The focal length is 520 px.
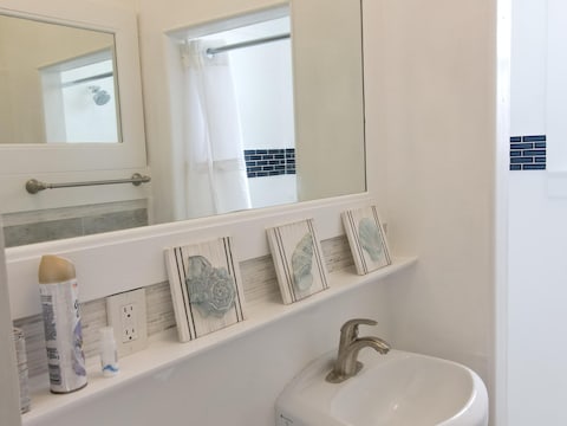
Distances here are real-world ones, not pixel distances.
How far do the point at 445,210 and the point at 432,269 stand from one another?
7.4 inches

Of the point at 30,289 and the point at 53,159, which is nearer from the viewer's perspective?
the point at 30,289

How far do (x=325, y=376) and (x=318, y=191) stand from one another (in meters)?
0.52

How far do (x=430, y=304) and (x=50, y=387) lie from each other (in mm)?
1142

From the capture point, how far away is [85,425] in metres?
0.82

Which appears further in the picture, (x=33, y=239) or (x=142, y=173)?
(x=142, y=173)

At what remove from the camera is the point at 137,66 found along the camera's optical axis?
158cm

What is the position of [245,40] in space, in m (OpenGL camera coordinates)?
(-0.12, 0.53, -1.59)

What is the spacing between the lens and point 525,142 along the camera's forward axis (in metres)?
2.36

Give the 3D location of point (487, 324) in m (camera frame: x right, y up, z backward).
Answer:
(0.59, -0.32, -1.48)

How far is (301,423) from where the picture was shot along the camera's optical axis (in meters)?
1.13

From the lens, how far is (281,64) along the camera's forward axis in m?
1.59

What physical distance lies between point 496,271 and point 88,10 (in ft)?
4.69

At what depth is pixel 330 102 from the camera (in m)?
1.65

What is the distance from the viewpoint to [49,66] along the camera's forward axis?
4.99ft

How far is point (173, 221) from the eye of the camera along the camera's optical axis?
110cm

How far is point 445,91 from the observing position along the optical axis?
1491 millimetres

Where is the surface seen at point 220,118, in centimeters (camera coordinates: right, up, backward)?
(-19, 28, -158)

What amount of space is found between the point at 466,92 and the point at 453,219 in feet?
1.19

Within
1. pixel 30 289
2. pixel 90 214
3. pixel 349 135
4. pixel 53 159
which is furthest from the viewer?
pixel 349 135

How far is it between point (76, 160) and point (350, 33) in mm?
906

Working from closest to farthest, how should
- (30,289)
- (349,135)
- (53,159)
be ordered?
(30,289), (53,159), (349,135)
